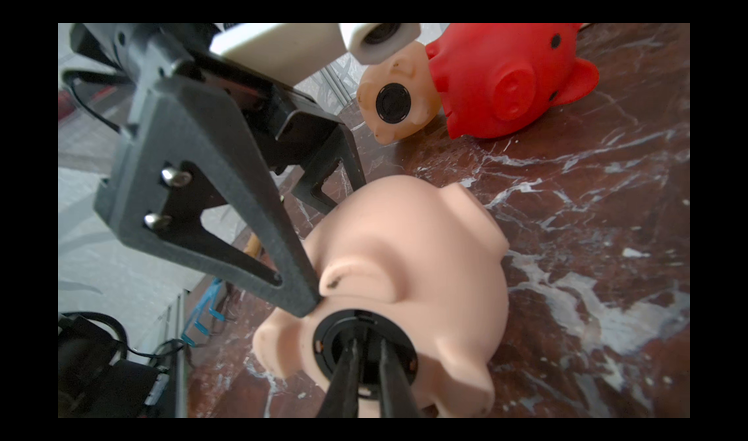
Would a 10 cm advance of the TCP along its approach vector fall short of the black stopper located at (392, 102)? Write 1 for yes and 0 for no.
1
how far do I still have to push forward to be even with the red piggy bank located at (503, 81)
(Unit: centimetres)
12.3 cm
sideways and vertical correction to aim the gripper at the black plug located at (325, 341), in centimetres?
1.8 cm left, 0.4 cm up
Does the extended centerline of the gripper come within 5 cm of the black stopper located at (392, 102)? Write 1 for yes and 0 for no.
0
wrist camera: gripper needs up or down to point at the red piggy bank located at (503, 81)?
up
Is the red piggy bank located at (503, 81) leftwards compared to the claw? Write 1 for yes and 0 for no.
0
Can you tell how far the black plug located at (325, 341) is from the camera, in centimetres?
9.4 cm
